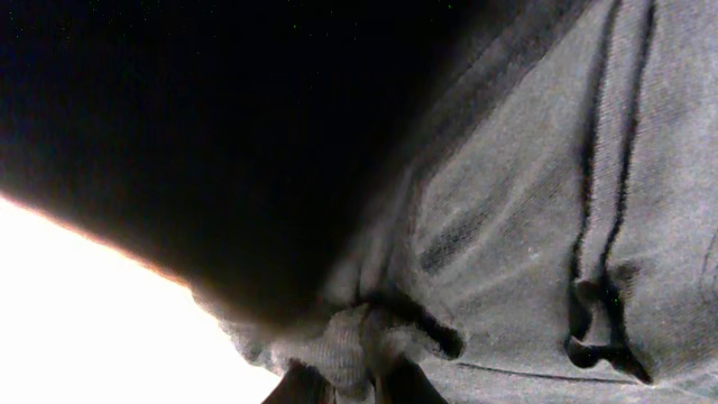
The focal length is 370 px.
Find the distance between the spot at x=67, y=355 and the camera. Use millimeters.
The depth is 102 millimeters.
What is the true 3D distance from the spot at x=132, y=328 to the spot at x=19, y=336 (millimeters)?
30 millimeters
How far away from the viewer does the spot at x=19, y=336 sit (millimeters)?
Roughly 98 millimeters.
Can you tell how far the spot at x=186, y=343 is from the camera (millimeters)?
Somewhere near 102 millimeters.
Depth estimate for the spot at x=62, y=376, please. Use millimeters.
Maybe 106 millimeters.
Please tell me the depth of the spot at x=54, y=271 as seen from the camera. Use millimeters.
90 millimeters, roughly.
